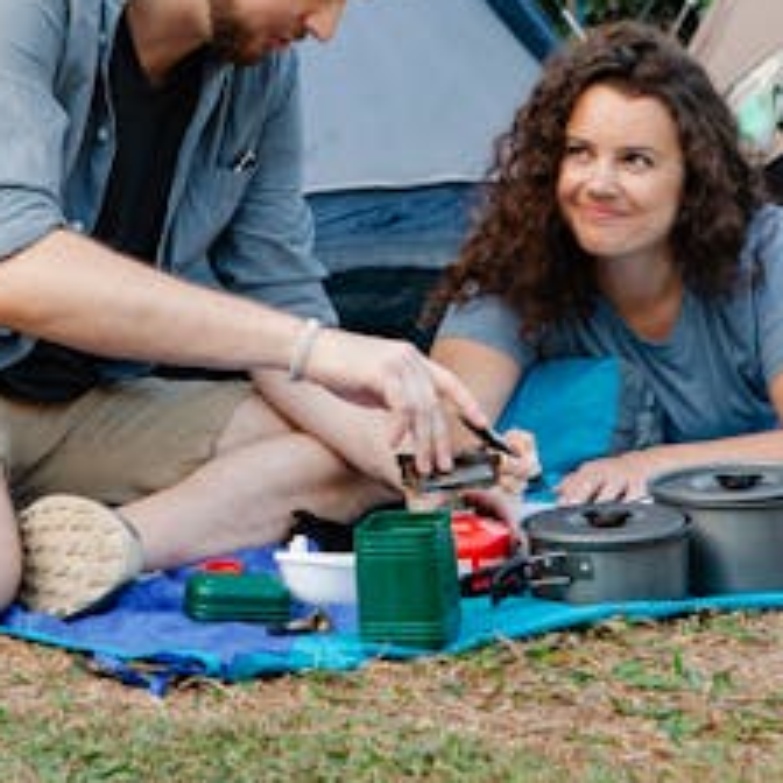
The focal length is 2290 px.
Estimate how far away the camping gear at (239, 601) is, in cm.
252.5
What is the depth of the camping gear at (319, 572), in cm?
259.8
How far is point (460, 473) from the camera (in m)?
2.461
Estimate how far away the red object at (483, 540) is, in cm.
267.2
